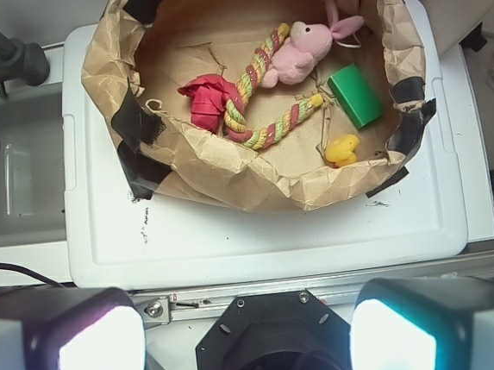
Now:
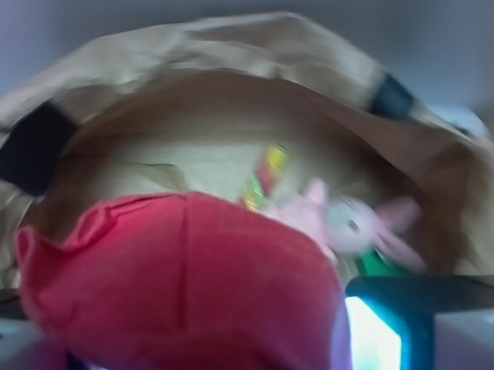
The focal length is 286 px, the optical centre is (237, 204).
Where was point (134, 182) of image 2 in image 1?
[187, 60]
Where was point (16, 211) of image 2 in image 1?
[135, 40]
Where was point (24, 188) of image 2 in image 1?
[141, 22]
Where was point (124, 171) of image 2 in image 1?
[179, 54]
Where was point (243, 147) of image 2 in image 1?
[254, 30]
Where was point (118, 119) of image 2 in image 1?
[175, 17]
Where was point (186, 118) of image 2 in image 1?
[216, 14]
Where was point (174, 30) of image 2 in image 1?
out of view
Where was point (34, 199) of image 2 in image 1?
[144, 31]
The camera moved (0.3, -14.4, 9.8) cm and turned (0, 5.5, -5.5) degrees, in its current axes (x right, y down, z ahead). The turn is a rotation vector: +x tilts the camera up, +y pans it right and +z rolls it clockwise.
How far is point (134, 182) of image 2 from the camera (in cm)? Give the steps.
In image 1: (187, 60)
Lens distortion: small
Without the rotation = (187, 60) rotated by (0, -5.5, 5.5) degrees = (173, 52)
Disparity in y = 52 - 182 = -130 px
Pixels from centre = 52 - 204 = -152 px
Depth = (focal length · move down - pixels from centre · move ahead) / disparity = (286 · (-14.4) - (-152) · 9.8) / (-130) = (-4118.4 - (-1489.6)) / (-130) = -2628.8 / (-130) = 20.2 cm
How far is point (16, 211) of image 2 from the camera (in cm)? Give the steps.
In image 1: (135, 40)
Lens distortion: too large to triangulate
Depth by eye ≈ 11.4 cm
